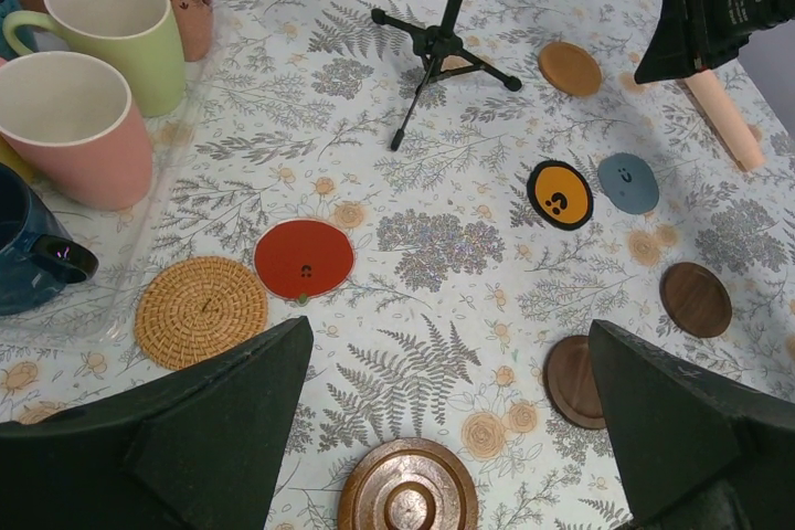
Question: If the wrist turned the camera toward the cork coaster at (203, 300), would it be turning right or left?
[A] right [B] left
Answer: B

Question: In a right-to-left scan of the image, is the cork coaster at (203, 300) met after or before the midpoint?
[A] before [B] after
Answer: B

